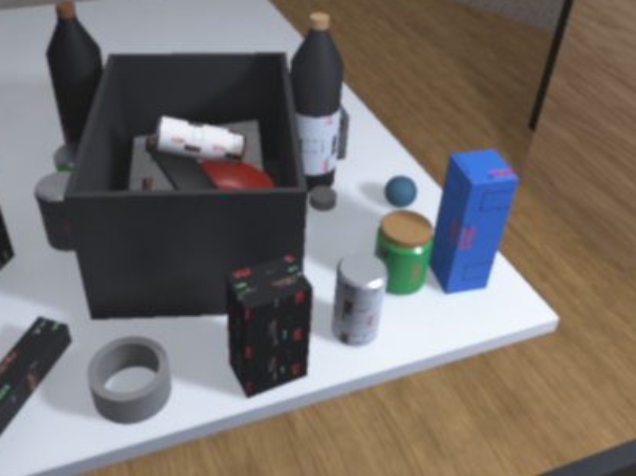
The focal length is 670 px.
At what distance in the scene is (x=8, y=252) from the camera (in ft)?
3.322

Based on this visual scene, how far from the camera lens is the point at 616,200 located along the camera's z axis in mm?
2062

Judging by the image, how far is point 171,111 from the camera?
1.169 m

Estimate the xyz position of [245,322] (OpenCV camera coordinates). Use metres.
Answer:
(-0.083, 0.096, 0.763)

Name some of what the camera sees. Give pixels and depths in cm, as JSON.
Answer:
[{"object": "can", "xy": [199, 141], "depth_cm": 98.4}, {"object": "phone", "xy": [182, 171], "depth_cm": 97.9}, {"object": "bottle", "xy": [318, 101], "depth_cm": 107.4}]

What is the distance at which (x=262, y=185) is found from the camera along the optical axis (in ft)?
3.398

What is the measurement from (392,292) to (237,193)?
0.308 meters

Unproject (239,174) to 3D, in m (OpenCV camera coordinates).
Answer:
(-0.125, -0.101, 1.050)

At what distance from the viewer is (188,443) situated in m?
1.588

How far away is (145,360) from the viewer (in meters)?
0.872

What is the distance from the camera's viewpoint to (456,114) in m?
2.831

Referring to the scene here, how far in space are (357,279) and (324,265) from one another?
0.655 feet

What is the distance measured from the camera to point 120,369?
87.6 cm

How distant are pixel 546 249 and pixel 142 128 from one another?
1.475 meters
